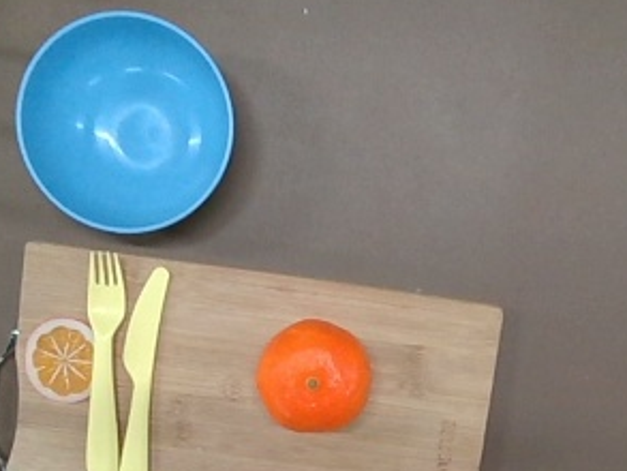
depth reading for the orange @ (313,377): 51.8 cm
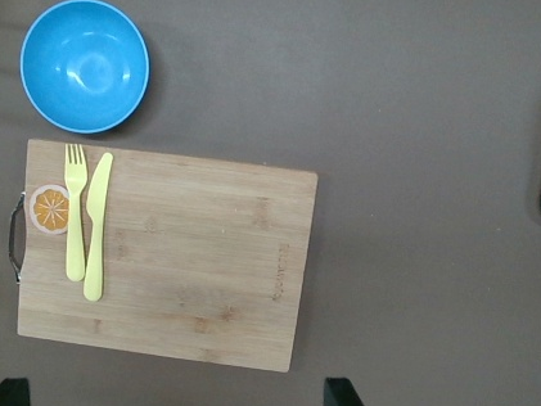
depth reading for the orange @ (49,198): 57.1 cm
